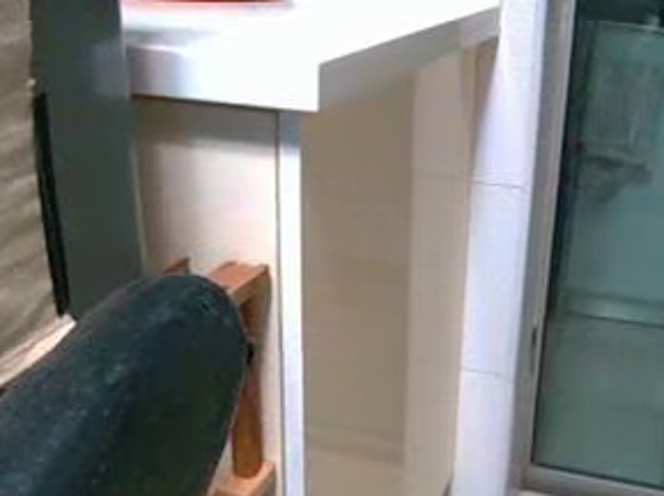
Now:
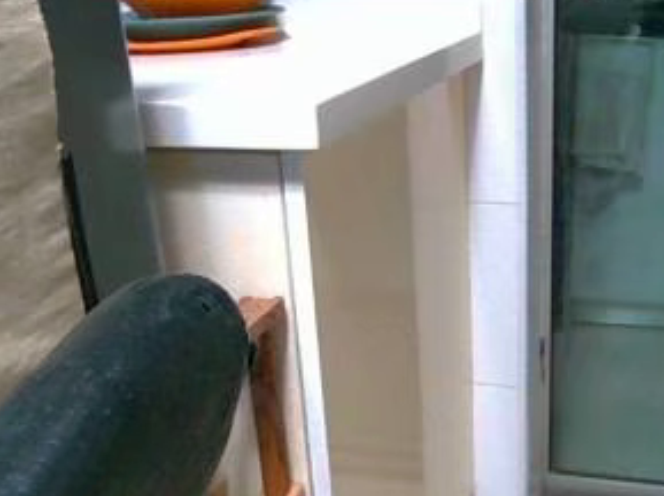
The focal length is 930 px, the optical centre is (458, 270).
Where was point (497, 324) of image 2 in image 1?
[489, 310]
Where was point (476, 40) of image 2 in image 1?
[494, 14]
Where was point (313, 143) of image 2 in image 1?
[313, 105]
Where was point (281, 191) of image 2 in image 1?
[275, 152]
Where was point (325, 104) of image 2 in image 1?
[328, 64]
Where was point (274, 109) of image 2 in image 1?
[276, 66]
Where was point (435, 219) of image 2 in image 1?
[434, 196]
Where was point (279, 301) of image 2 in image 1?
[264, 269]
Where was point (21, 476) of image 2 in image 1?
on the gripper
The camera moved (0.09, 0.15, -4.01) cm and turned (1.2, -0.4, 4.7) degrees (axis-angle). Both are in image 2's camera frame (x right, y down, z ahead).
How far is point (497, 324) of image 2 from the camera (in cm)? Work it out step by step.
In image 1: (489, 310)
Lens distortion: small
With the camera's turn undone = (489, 310) rotated by (-1.2, 0.4, -4.7) degrees = (500, 327)
Disparity in x = 500 − 497 = 3 px, too small to triangulate
Depth by eye ≈ 120.0 cm
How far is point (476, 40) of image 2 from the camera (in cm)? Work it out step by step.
In image 1: (494, 14)
Lens distortion: small
With the camera's turn undone = (494, 14) rotated by (-1.2, 0.4, -4.7) degrees = (480, 32)
Disparity in y = 32 − 40 = -8 px, too small to triangulate
Depth by eye ≈ 106.5 cm
